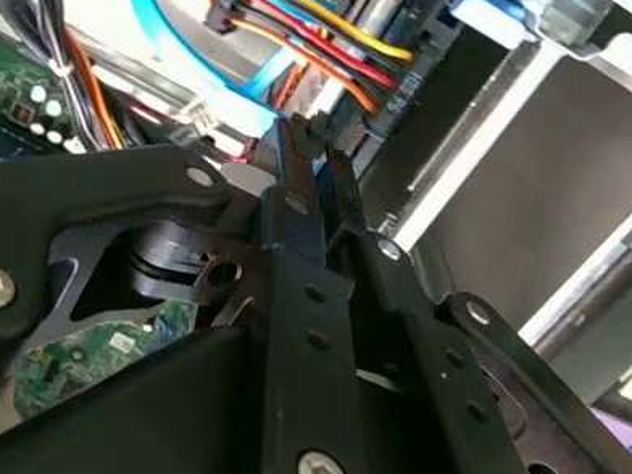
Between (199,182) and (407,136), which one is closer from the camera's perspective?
(199,182)

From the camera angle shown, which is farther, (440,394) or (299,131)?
(299,131)

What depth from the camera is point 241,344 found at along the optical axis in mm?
87

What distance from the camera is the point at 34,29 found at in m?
0.231

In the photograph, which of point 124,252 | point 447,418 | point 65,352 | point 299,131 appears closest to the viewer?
point 447,418

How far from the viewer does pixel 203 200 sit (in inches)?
4.28

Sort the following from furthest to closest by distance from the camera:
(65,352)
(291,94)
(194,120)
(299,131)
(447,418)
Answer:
1. (65,352)
2. (194,120)
3. (291,94)
4. (299,131)
5. (447,418)

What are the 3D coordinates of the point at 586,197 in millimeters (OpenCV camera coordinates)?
(88, -13, 216)

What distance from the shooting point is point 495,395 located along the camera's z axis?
11.3 cm

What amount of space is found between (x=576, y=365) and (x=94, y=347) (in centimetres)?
28.7

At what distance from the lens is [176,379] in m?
0.076

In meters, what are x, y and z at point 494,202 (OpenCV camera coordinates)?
(0.076, -0.015, 0.280)

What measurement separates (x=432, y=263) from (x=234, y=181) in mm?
192

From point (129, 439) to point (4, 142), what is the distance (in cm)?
26.9

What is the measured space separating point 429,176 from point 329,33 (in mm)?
47

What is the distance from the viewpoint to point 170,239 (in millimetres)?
106

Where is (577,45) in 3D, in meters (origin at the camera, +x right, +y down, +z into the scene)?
(0.062, -0.045, 0.154)

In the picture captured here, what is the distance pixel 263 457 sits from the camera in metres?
0.064

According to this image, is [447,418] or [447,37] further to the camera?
[447,37]

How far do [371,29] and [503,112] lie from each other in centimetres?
3.9

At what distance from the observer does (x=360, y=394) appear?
0.091 metres

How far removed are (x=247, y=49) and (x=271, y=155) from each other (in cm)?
18.1

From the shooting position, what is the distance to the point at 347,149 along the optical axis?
0.563 feet
